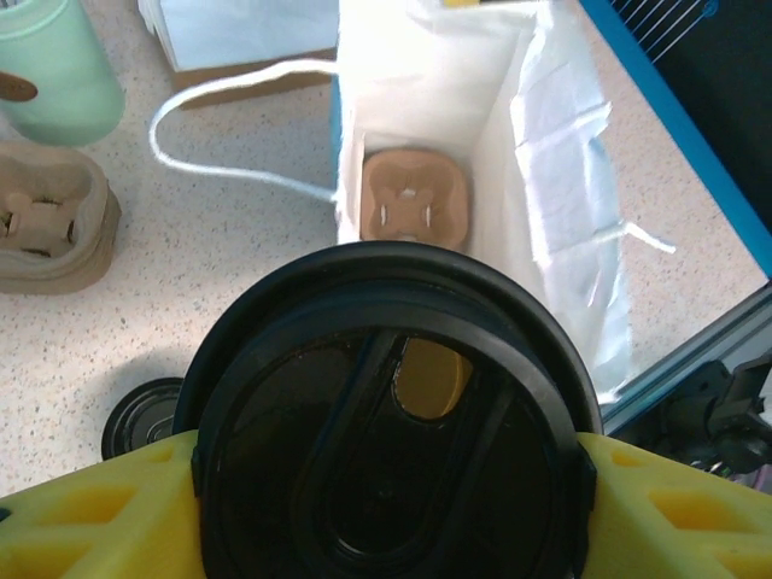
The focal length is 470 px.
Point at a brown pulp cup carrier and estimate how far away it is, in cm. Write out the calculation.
Position in the image: (60, 210)
Edges: (60, 147), (60, 293)
Span in the image = 293 - 147 = 146 px
Physical span ≈ 11.4 cm
Distance = focal length × physical span / span in the image = 470 × 11.4 / 146 = 36.7 cm
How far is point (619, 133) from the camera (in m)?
0.622
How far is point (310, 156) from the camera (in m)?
0.510
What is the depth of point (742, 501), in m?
0.066
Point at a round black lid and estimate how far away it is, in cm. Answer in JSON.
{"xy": [140, 419], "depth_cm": 36.6}
